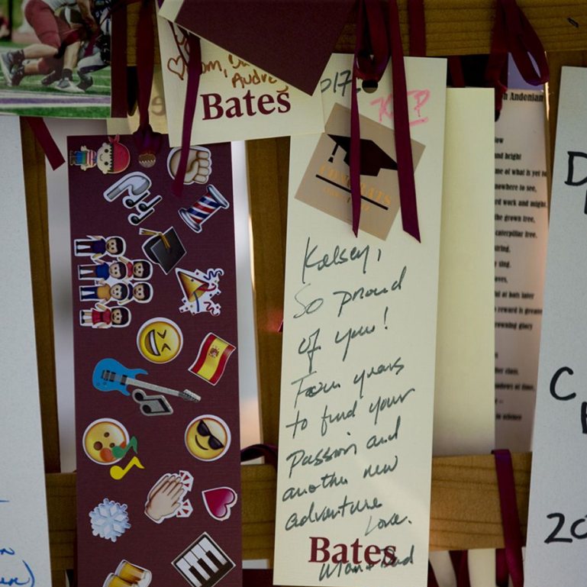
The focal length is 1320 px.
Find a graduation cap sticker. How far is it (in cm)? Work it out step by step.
Pixel: (373, 172)
Edges: (333, 107), (382, 240)
Apparent size = √((382 − 333)² + (240 − 107)²) = 142 px
Actual size ≈ 5.6 cm
Distance = focal length × actual size / apparent size = 1320 × 5.6 / 142 = 52.1 cm
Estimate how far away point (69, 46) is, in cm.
50.3
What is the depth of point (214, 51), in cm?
51.2
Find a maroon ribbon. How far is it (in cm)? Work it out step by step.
Pixel: (188, 106)
Edges: (179, 195), (195, 34)
Apparent size = √((195 − 179)² + (195 − 34)²) = 162 px
Actual size ≈ 6.2 cm
Distance = focal length × actual size / apparent size = 1320 × 6.2 / 162 = 50.5 cm
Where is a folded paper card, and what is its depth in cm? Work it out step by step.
Pixel: (359, 345)
Edges: (347, 585), (389, 70)
Apparent size = √((389 − 347)² + (585 − 70)²) = 517 px
Actual size ≈ 20.6 cm
Distance = focal length × actual size / apparent size = 1320 × 20.6 / 517 = 52.6 cm
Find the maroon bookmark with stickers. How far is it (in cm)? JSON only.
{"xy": [156, 403], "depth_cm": 52.1}
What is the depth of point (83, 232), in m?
0.519
